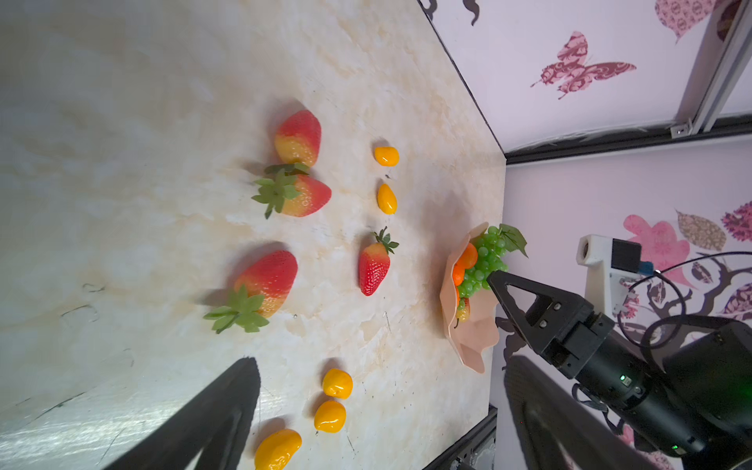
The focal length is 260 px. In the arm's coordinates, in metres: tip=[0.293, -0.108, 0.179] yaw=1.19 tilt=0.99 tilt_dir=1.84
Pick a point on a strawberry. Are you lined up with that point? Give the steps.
Strawberry: at (374, 257)
Where the gripper would land if it went straight down: (220, 309)
Error right in the image ≈ 0.159 m
Error up in the image ≈ 0.029 m
Image right, in the arm's axes = (cos(yaw), sin(yaw)) = (cos(1.19), sin(1.19)) = (0.372, 0.928)
Image up, in the arm's axes = (-sin(yaw), cos(yaw)) = (-0.928, 0.372)
Move = error right × image right + error up × image up = 0.159 × (0.372, 0.928) + 0.029 × (-0.928, 0.372) = (0.032, 0.158) m
New position = tip + move = (0.293, -0.108) + (0.032, 0.158) = (0.325, 0.050) m
Distance to move = √(0.032² + 0.158²) = 0.161 m
Lined up (within 0.02 m)? 0.161 ≥ 0.02, so no
